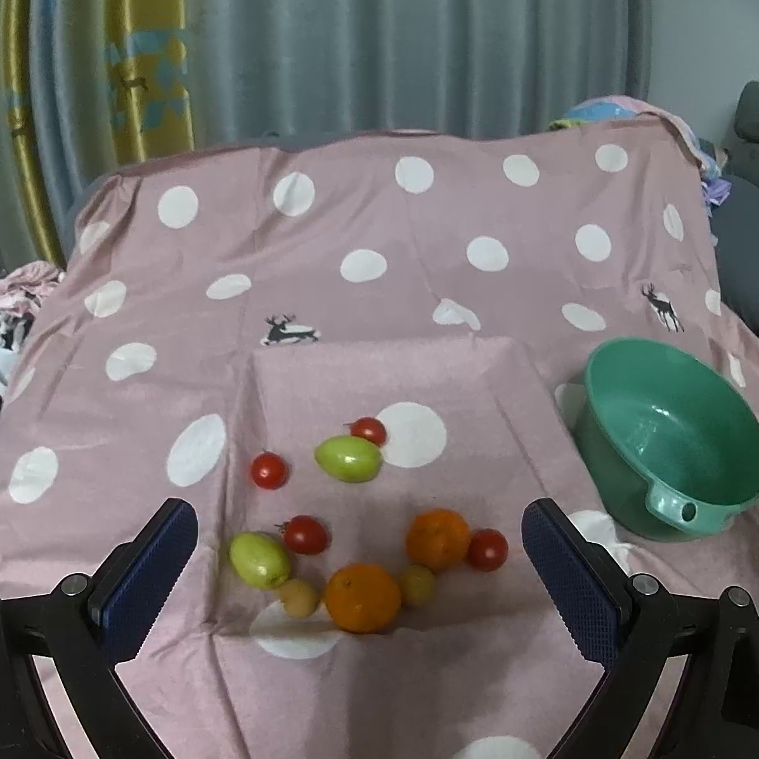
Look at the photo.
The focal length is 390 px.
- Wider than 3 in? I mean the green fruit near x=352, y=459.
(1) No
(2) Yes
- 1
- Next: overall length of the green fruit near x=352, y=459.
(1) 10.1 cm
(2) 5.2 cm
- 2
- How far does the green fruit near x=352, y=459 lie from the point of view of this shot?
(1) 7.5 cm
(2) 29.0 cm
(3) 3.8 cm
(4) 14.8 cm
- 2
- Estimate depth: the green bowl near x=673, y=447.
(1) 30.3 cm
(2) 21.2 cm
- 1
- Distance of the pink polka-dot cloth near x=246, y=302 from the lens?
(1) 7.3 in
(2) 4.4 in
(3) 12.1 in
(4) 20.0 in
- 4
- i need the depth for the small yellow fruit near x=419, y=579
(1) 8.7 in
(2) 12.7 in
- 1
